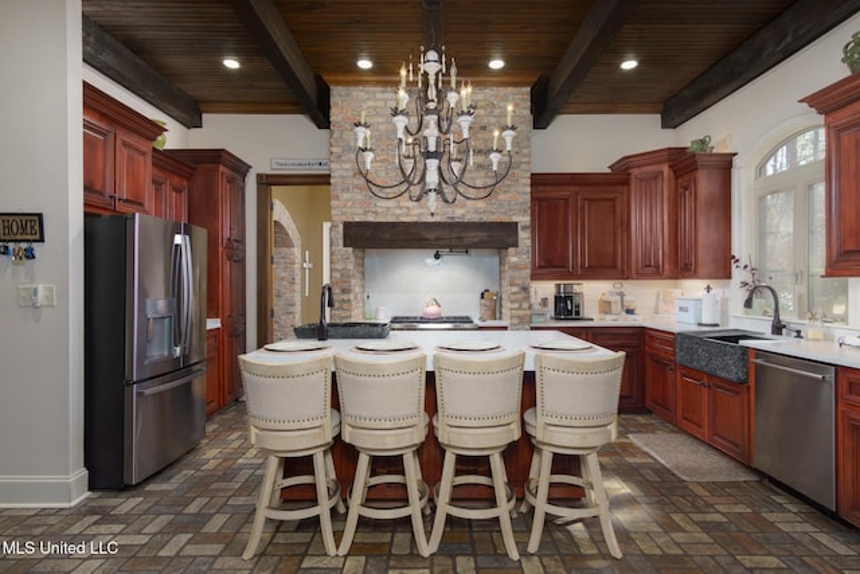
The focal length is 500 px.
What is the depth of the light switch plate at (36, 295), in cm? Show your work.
Endpoints: (17, 297), (56, 296)
True size ≈ 22.9 cm
Size in the image = √((56 − 17)² + (297 − 296)²) = 39 px
Distance from the camera = focal length × true size / size in the image = 500 × 22.9 / 39 = 293.6 cm
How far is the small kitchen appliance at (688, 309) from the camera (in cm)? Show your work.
Endpoints: (688, 297), (688, 323)
True size ≈ 25.5 cm
Size in the image = 323 − 297 = 26 px
Distance from the camera = focal length × true size / size in the image = 500 × 25.5 / 26 = 490.4 cm
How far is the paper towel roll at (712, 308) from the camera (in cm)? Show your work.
Endpoints: (710, 291), (710, 325)
True size ≈ 31.3 cm
Size in the image = 325 − 291 = 34 px
Distance from the camera = focal length × true size / size in the image = 500 × 31.3 / 34 = 460.3 cm
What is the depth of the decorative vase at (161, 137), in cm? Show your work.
Endpoints: (159, 119), (159, 150)
True size ≈ 27.4 cm
Size in the image = 150 − 119 = 31 px
Distance from the camera = focal length × true size / size in the image = 500 × 27.4 / 31 = 441.9 cm
